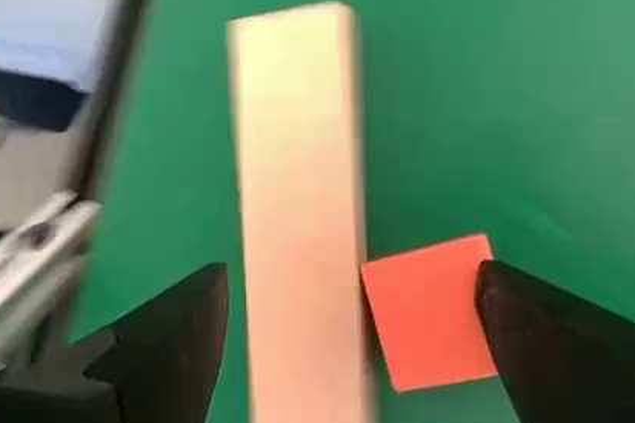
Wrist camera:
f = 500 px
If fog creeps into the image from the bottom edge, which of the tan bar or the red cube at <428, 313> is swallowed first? the red cube
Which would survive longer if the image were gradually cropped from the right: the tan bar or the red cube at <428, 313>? the tan bar
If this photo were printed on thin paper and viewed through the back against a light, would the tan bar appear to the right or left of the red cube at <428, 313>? right
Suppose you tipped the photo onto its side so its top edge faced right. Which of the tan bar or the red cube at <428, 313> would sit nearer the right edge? the tan bar
